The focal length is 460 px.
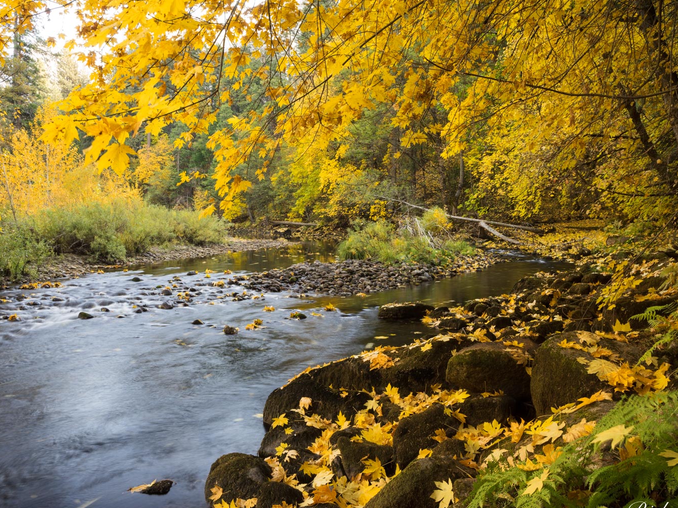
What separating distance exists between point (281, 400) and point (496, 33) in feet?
16.1

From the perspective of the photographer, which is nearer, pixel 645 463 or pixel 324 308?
pixel 645 463

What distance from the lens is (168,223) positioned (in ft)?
80.4

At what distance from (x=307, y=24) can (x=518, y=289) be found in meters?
8.61

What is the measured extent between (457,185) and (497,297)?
1534 centimetres

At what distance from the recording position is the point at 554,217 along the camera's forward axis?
814 inches

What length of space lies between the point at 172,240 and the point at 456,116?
22240 mm

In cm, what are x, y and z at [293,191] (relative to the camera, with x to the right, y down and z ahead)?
(-366, -514, 3756)

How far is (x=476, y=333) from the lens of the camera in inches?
220

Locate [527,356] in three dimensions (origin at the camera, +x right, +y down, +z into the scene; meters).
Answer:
(1.74, 0.95, 4.14)

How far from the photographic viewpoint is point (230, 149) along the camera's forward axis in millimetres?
3177

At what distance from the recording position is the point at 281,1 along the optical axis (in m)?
3.18

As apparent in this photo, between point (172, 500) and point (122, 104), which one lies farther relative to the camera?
point (172, 500)

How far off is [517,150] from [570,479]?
870 cm

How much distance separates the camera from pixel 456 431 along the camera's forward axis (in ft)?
11.4

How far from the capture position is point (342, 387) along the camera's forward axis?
4913 mm

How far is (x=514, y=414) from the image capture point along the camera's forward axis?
3744 millimetres

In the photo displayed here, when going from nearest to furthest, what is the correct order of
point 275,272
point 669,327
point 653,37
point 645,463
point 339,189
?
point 645,463 < point 669,327 < point 653,37 < point 275,272 < point 339,189

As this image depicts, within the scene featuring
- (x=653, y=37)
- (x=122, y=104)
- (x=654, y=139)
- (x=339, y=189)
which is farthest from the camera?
(x=339, y=189)

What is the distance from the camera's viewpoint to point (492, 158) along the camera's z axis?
10581 mm

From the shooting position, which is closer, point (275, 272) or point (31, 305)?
point (31, 305)

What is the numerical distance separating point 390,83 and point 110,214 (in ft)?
62.6

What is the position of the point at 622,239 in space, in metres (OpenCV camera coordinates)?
(6.73, -0.34, 10.55)
